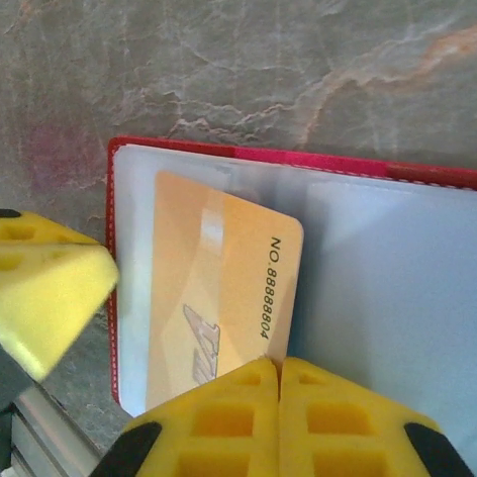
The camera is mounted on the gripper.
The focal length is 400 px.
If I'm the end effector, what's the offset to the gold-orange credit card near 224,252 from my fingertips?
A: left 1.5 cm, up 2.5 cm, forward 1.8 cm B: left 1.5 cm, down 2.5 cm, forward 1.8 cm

A: left 1.5 cm, up 2.5 cm, forward 1.8 cm

